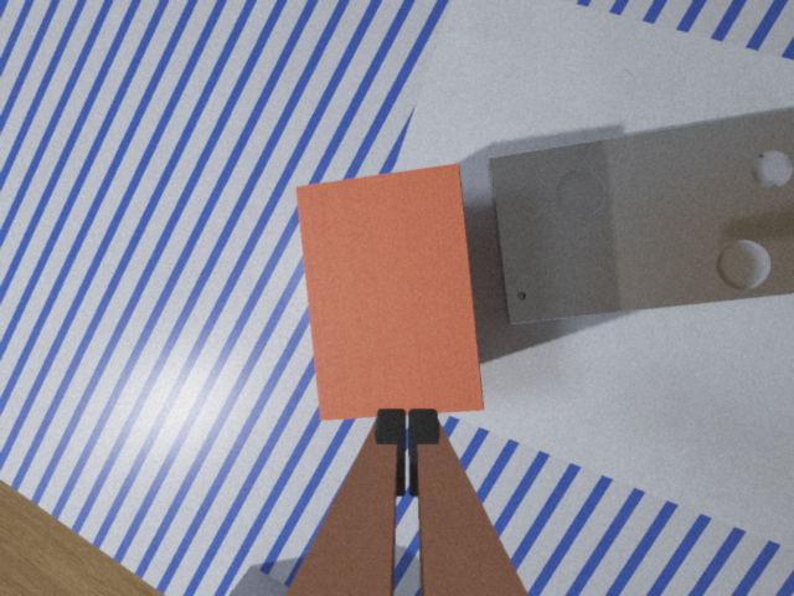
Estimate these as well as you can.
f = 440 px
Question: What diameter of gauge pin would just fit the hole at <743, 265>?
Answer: 1.1 in

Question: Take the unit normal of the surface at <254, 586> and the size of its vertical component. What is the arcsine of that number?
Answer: 0 deg

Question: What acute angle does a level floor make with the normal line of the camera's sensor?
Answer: 82 deg

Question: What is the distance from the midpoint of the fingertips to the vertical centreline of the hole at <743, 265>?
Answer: 7.1 in

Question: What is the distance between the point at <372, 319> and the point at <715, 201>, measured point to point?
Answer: 8.4 in

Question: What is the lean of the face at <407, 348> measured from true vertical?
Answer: 90 deg

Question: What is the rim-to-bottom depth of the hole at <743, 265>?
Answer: 0.2 in

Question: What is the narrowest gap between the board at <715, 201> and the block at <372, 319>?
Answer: 0.8 in

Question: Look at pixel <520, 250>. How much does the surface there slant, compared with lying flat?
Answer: 0 deg

